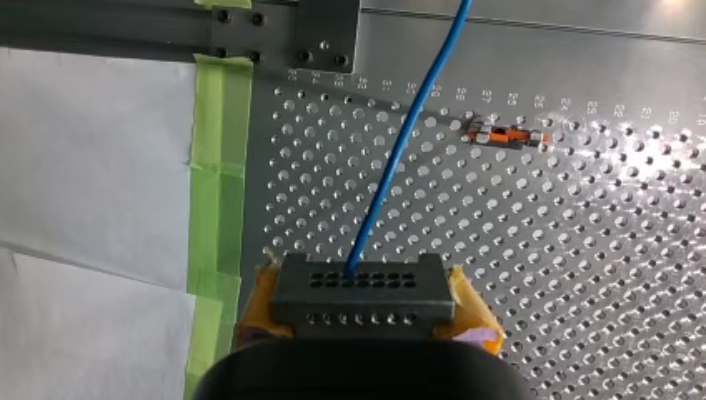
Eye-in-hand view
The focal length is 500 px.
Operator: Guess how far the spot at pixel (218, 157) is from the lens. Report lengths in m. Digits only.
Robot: 0.443
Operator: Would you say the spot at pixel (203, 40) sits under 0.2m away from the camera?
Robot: no
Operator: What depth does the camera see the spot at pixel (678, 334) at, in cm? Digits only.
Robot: 41.4
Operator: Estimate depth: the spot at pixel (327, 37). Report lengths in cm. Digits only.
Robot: 40.5
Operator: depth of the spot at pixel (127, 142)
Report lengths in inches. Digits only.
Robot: 18.0
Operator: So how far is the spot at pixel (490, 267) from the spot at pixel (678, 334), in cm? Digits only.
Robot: 16.1
